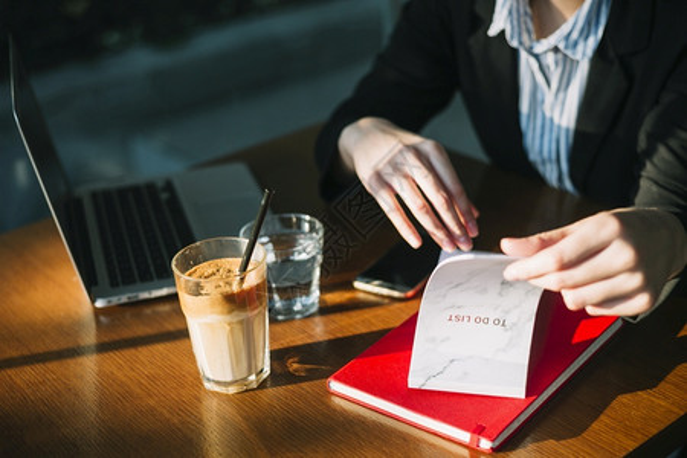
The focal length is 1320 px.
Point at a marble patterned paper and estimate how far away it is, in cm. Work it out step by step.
Location: (474, 328)
Edge pixels: (461, 391), (489, 254)
Apparent span = √((489 − 461)² + (391 − 254)²) = 140 px
Physical span ≈ 11.8 cm
Depth = focal length × physical span / apparent span = 1320 × 11.8 / 140 = 111.3 cm
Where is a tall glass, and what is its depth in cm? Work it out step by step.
Location: (225, 312)
Edge pixels: (211, 238), (238, 391)
Apparent span = √((238 − 211)² + (391 − 238)²) = 155 px
Physical span ≈ 13.2 cm
Depth = focal length × physical span / apparent span = 1320 × 13.2 / 155 = 112.4 cm
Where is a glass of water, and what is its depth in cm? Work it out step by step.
Location: (292, 263)
Edge pixels: (287, 214), (295, 318)
Apparent span = √((295 − 287)² + (318 − 214)²) = 104 px
Physical span ≈ 9.9 cm
Depth = focal length × physical span / apparent span = 1320 × 9.9 / 104 = 125.7 cm
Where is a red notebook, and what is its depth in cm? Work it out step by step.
Location: (469, 408)
Edge pixels: (335, 393), (619, 328)
Apparent span = √((619 − 335)² + (393 − 328)²) = 291 px
Physical span ≈ 24.6 cm
Depth = focal length × physical span / apparent span = 1320 × 24.6 / 291 = 111.6 cm
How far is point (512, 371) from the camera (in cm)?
109.9
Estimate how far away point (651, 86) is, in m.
1.398
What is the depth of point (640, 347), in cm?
115.8
